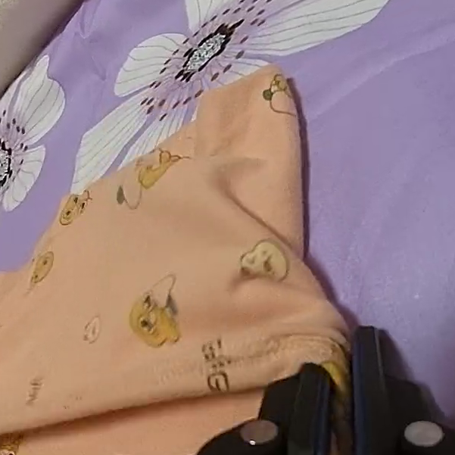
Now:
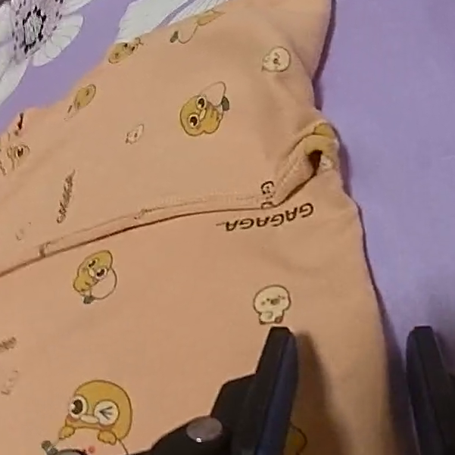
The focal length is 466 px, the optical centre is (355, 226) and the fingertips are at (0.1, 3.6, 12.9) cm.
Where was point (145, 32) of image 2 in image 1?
[95, 180]
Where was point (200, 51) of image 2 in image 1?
[147, 222]
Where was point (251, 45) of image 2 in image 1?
[202, 220]
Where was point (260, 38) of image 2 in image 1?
[210, 209]
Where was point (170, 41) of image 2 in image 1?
[117, 201]
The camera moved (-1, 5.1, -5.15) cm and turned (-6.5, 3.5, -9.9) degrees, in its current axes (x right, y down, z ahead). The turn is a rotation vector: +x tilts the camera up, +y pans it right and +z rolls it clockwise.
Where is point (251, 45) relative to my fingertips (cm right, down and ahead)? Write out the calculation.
In image 1: (202, 220)
Lens distortion: too large to triangulate
Depth by eye ≈ 20.5 cm
Right of the camera ≈ -4.9 cm
Down from the camera ≈ -8.6 cm
Offset = (right, down, depth) − fingertips = (-4.9, -8.6, 20.5) − (0.1, 3.6, 12.9) = (-5.0, -12.2, 7.6) cm
Between the fingers? no
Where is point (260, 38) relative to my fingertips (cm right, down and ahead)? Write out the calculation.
In image 1: (210, 209)
Lens distortion: too large to triangulate
Depth by eye ≈ 20.4 cm
Right of the camera ≈ -4.5 cm
Down from the camera ≈ -8.9 cm
Offset = (right, down, depth) − fingertips = (-4.5, -8.9, 20.4) − (0.1, 3.6, 12.9) = (-4.6, -12.5, 7.5) cm
Between the fingers? no
